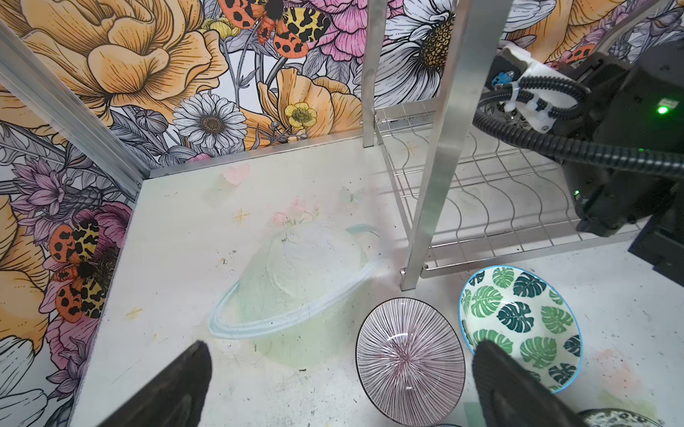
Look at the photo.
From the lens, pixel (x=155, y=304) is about 41 centimetres away.
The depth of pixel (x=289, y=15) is 39 centimetres.
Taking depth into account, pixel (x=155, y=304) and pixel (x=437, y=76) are 60 centimetres apart.
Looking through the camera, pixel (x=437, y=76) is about 50 centimetres away.
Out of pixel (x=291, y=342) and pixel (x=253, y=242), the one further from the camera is pixel (x=253, y=242).
